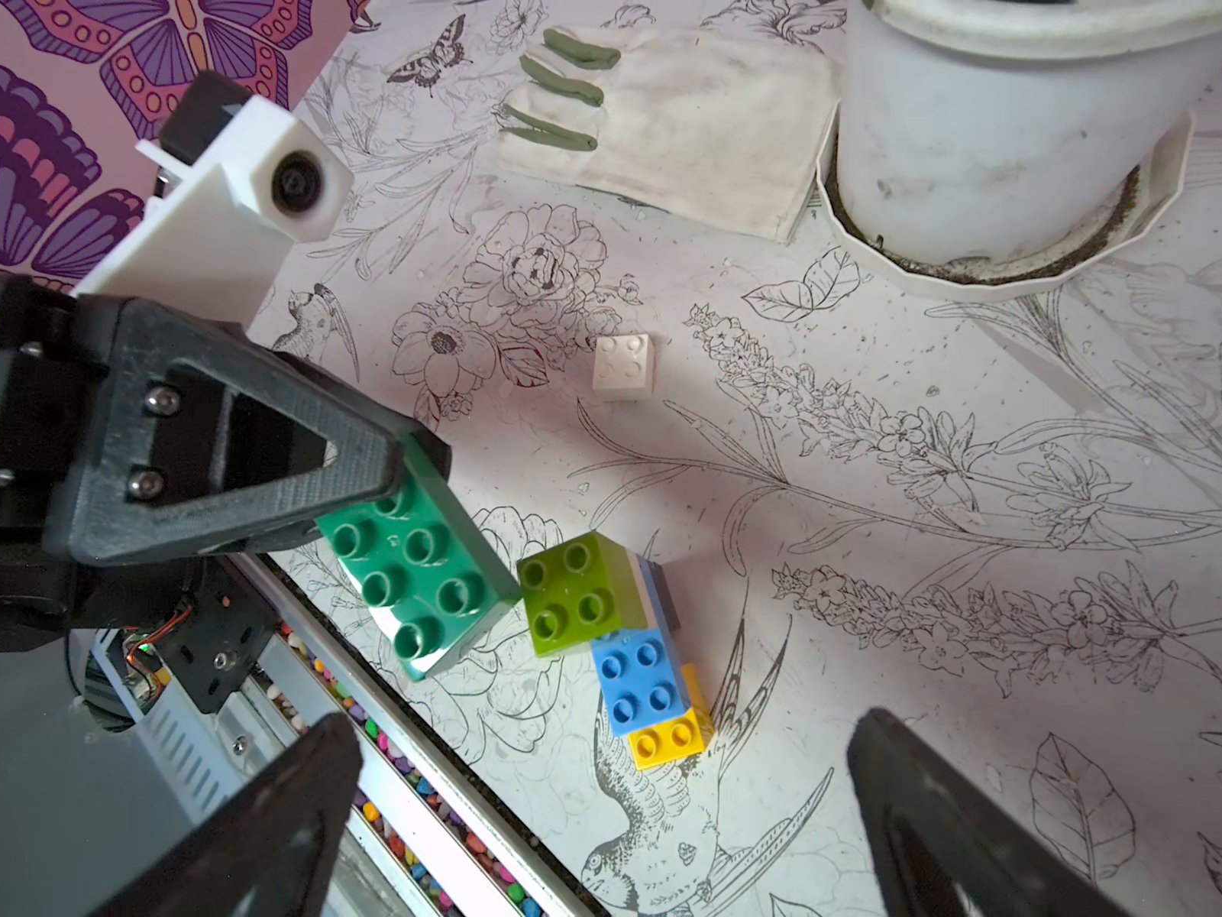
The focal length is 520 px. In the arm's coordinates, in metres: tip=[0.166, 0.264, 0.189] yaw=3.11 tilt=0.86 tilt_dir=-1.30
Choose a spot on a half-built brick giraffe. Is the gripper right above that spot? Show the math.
Half-built brick giraffe: at (573, 595)
Where the gripper would land: (721, 686)
Error right in the image ≈ -0.033 m
Error up in the image ≈ 0.031 m
Image right, in the arm's axes = (cos(yaw), sin(yaw)) = (cos(3.11), sin(3.11)) = (-1.000, 0.032)
Image up, in the arm's axes = (-sin(yaw), cos(yaw)) = (-0.032, -1.000)
Move = error right × image right + error up × image up = -0.033 × (-1.000, 0.032) + 0.031 × (-0.032, -1.000) = (0.032, -0.032) m
Target = tip + move = (0.166, 0.264) + (0.032, -0.032) = (0.198, 0.232) m
Length of the move = √(0.032² + (-0.032)²) = 0.045 m
Lined up (within 0.02 m)? 0.045 ≥ 0.02, so no
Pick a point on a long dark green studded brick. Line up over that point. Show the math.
Long dark green studded brick: at (421, 587)
Where the gripper would land: (721, 686)
Error right in the image ≈ -0.057 m
Error up in the image ≈ 0.029 m
Image right, in the arm's axes = (cos(yaw), sin(yaw)) = (cos(3.11), sin(3.11)) = (-1.000, 0.032)
Image up, in the arm's axes = (-sin(yaw), cos(yaw)) = (-0.032, -1.000)
Move = error right × image right + error up × image up = -0.057 × (-1.000, 0.032) + 0.029 × (-0.032, -1.000) = (0.056, -0.031) m
Target = tip + move = (0.166, 0.264) + (0.056, -0.031) = (0.222, 0.233) m
Length of the move = √(0.056² + (-0.031)²) = 0.064 m
Lined up to begin with (within 0.02 m)? 0.064 ≥ 0.02, so no
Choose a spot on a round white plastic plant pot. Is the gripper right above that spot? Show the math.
Round white plastic plant pot: at (994, 144)
Where the gripper would land: (721, 686)
Error right in the image ≈ 0.128 m
Error up in the image ≈ 0.190 m
Image right, in the arm's axes = (cos(yaw), sin(yaw)) = (cos(3.11), sin(3.11)) = (-1.000, 0.032)
Image up, in the arm's axes = (-sin(yaw), cos(yaw)) = (-0.032, -1.000)
Move = error right × image right + error up × image up = 0.128 × (-1.000, 0.032) + 0.190 × (-0.032, -1.000) = (-0.134, -0.186) m
Target = tip + move = (0.166, 0.264) + (-0.134, -0.186) = (0.032, 0.078) m
Length of the move = √((-0.134)² + (-0.186)²) = 0.229 m
Lined up (within 0.02 m)? 0.229 ≥ 0.02, so no
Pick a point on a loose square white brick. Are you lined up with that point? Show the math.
Loose square white brick: at (625, 365)
Where the gripper would land: (721, 686)
Error right in the image ≈ -0.041 m
Error up in the image ≈ 0.161 m
Image right, in the arm's axes = (cos(yaw), sin(yaw)) = (cos(3.11), sin(3.11)) = (-1.000, 0.032)
Image up, in the arm's axes = (-sin(yaw), cos(yaw)) = (-0.032, -1.000)
Move = error right × image right + error up × image up = -0.041 × (-1.000, 0.032) + 0.161 × (-0.032, -1.000) = (0.036, -0.162) m
Target = tip + move = (0.166, 0.264) + (0.036, -0.162) = (0.202, 0.102) m
Length of the move = √(0.036² + (-0.162)²) = 0.166 m
Lined up (within 0.02 m)? 0.166 ≥ 0.02, so no
